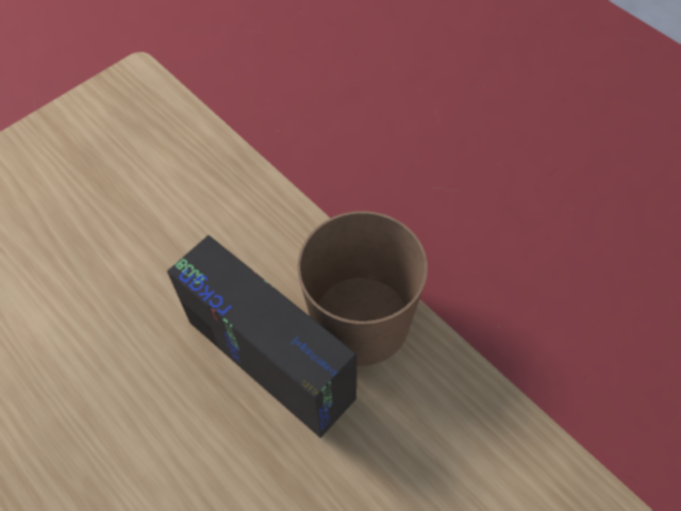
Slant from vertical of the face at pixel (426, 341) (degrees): 90
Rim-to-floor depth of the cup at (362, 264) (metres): 0.067
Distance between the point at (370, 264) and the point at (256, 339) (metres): 0.108
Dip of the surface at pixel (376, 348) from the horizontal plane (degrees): 86
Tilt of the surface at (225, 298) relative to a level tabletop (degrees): 0
